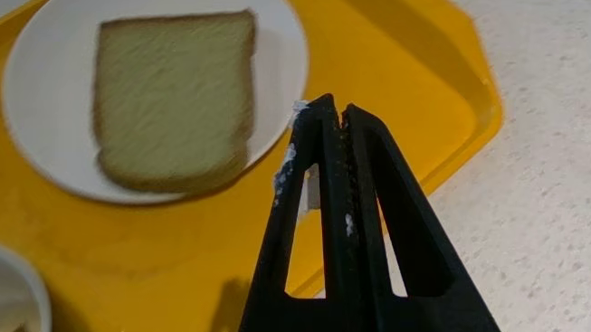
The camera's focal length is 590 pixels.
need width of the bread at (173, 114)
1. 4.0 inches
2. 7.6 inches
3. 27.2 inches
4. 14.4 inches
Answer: 1. 4.0 inches
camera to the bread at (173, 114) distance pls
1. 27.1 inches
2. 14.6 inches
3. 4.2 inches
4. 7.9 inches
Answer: 2. 14.6 inches
